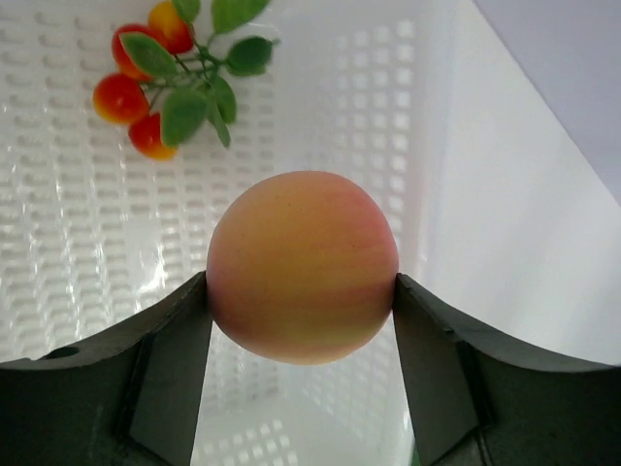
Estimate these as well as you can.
Estimate how far the white tray at (x=68, y=243) lies from the peach at (x=304, y=267) in the physical scene.
(1) 16.1 centimetres
(2) 8.2 centimetres
(3) 31.6 centimetres
(4) 62.1 centimetres
1
Estimate how far the point at (x=441, y=161) lies from the point at (x=560, y=52) in the physical scene.
(1) 4.2 centimetres
(2) 12.0 centimetres
(3) 20.3 centimetres
(4) 7.1 centimetres
2
Estimate how far the point at (x=251, y=54) lies from the point at (x=167, y=265) in the physical scene.
(1) 13.4 centimetres
(2) 23.8 centimetres
1
Estimate how far the point at (x=468, y=57) lies from the point at (x=282, y=20) in the physical scene.
(1) 16.9 centimetres
(2) 9.4 centimetres
1
Depth to the point at (x=167, y=265), please.
(1) 37.1 centimetres
(2) 23.7 centimetres
2
